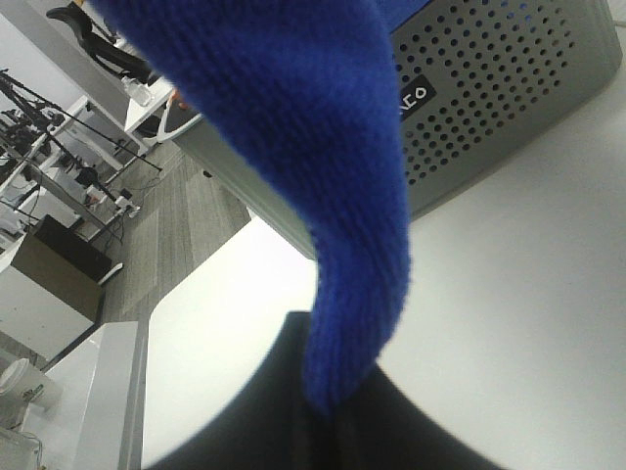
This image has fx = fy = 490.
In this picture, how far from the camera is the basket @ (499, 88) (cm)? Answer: 36.5 centimeters
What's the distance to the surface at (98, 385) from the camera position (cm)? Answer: 114.1 centimeters
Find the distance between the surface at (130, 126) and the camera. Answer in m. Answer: 1.795 meters
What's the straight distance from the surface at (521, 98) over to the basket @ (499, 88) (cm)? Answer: 2.2 centimeters
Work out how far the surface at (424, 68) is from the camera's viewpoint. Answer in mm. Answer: 348 millimeters
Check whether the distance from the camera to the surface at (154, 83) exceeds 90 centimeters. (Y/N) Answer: Y
